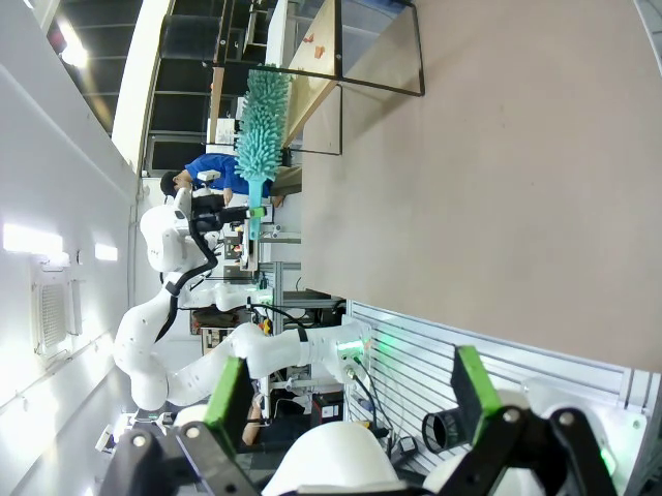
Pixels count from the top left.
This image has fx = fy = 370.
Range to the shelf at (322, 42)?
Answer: 23 inches
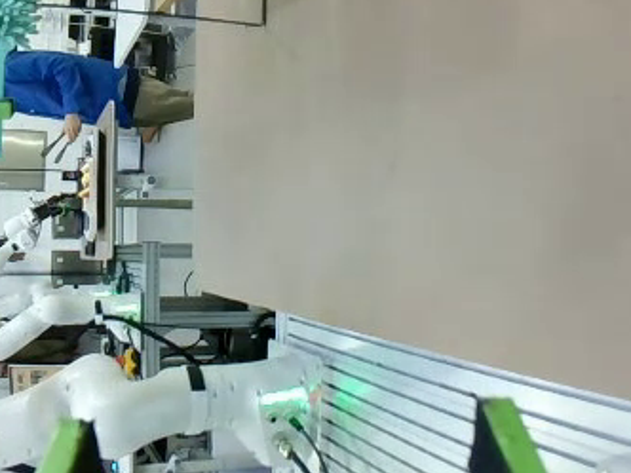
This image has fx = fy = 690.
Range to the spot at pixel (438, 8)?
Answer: 22 inches
